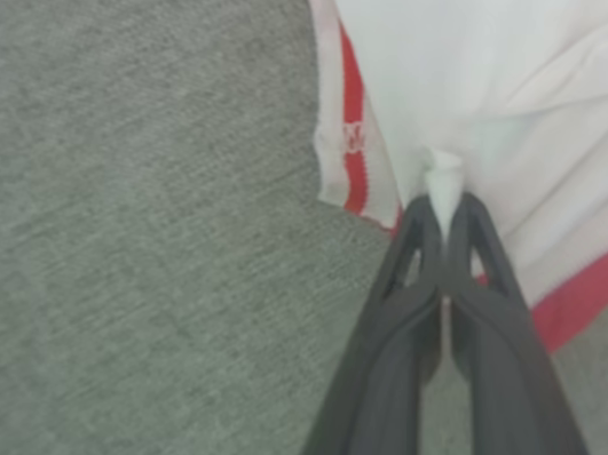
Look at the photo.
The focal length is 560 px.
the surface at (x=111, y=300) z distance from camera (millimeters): 121
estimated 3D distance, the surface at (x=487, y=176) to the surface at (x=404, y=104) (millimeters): 22
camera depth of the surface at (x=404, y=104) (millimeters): 110
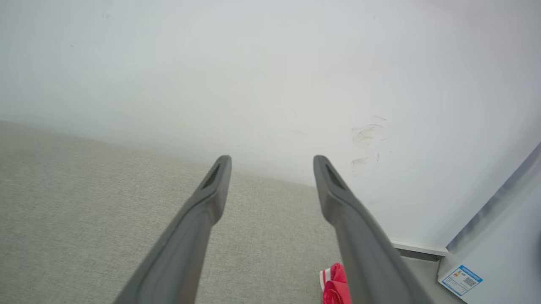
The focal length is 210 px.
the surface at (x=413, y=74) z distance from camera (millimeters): 517
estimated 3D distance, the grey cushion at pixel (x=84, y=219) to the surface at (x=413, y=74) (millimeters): 722
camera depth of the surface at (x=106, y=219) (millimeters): 277
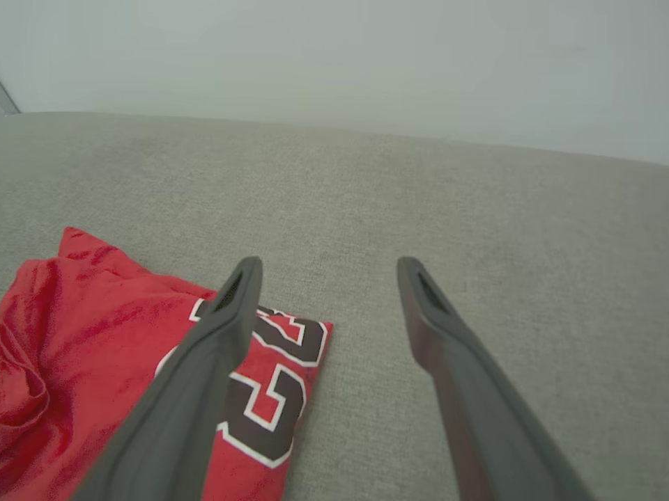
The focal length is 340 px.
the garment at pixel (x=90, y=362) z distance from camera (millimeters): 180
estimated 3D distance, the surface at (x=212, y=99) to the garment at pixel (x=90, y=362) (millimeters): 593
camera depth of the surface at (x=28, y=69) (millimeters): 724
